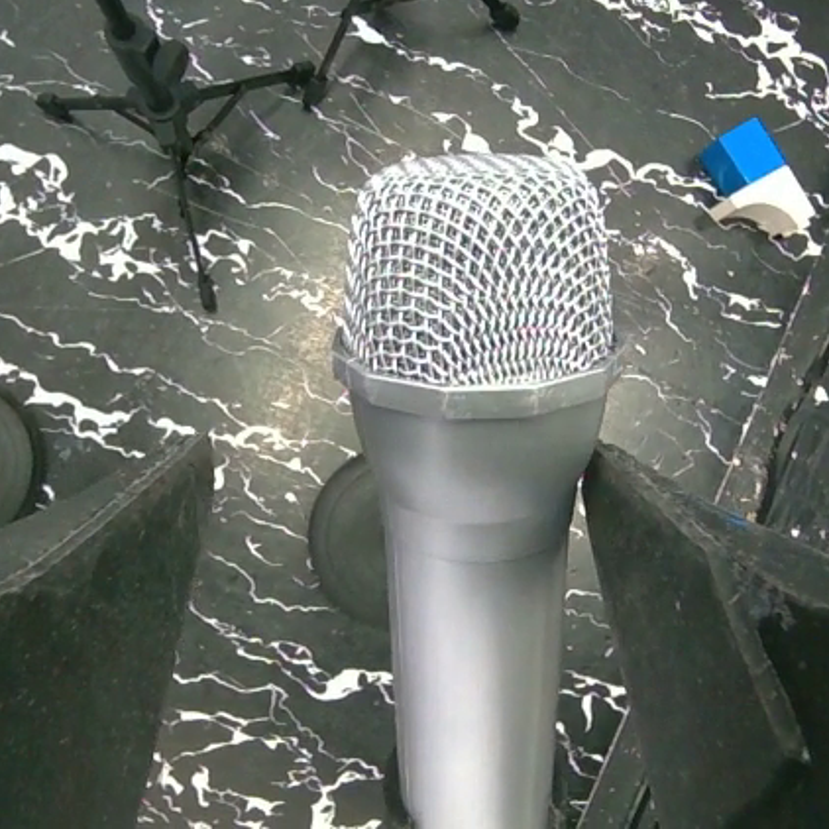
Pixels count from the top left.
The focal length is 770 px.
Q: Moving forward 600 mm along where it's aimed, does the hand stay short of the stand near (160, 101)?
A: No.
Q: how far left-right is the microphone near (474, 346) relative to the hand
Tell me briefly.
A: From here, 12 mm right.
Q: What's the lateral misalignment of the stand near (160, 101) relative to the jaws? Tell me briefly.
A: Probably 134 mm left.
